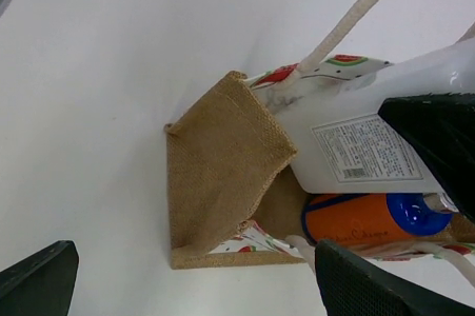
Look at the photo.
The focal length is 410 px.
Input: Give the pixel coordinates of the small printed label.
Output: (361, 152)
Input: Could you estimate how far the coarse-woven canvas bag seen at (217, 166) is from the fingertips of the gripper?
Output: approx. 0.206 metres
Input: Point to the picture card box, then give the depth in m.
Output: no picture card box in this image
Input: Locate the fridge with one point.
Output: not in the image
